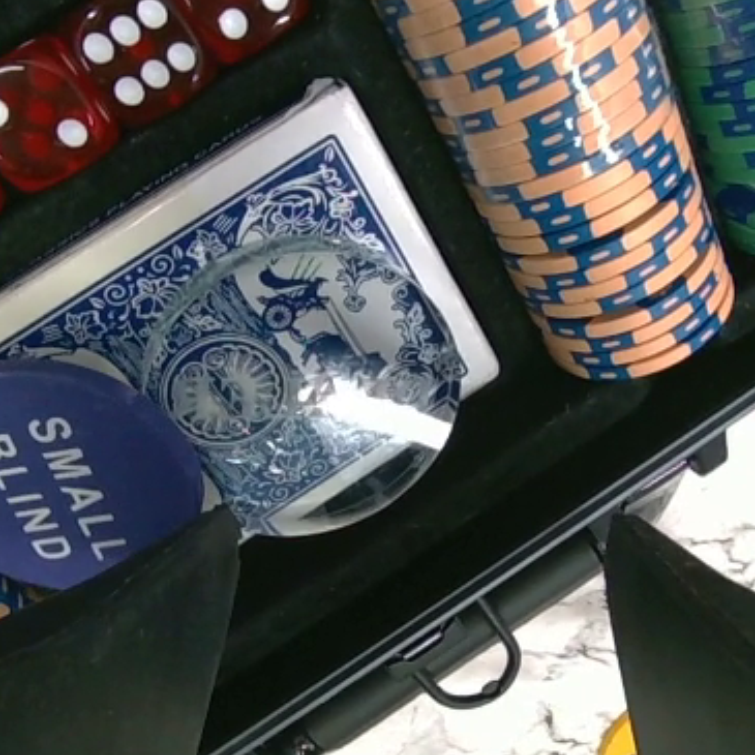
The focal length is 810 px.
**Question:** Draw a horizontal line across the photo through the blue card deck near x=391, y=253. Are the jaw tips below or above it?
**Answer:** In the photo, the jaw tips are below the blue card deck near x=391, y=253.

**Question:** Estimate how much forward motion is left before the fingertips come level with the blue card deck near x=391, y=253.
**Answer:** 3.4 cm.

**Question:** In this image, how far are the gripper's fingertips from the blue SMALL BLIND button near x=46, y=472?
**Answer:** The blue SMALL BLIND button near x=46, y=472 is 6.5 cm away.

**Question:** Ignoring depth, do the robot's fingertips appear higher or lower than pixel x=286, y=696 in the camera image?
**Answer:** The robot's fingertips are higher in the camera image.

